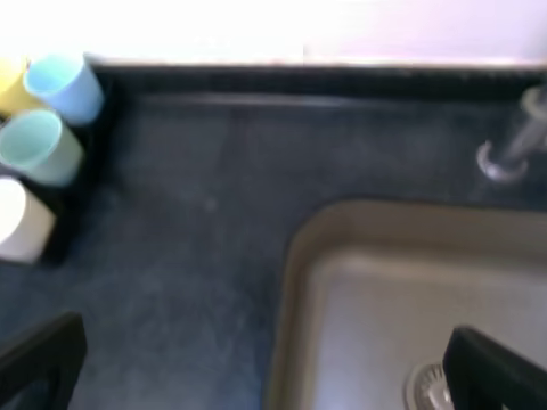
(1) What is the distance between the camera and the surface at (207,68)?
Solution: Approximately 18.1 in
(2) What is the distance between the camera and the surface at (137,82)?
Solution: Approximately 19.3 in
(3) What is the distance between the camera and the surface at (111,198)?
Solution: Approximately 17.7 in
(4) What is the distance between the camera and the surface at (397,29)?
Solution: Approximately 15.4 in
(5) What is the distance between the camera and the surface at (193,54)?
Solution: Approximately 17.8 in
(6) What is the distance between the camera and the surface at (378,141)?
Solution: Approximately 17.2 in
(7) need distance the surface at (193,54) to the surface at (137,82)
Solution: Approximately 3.7 in
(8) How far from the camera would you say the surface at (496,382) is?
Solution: Approximately 3.1 in
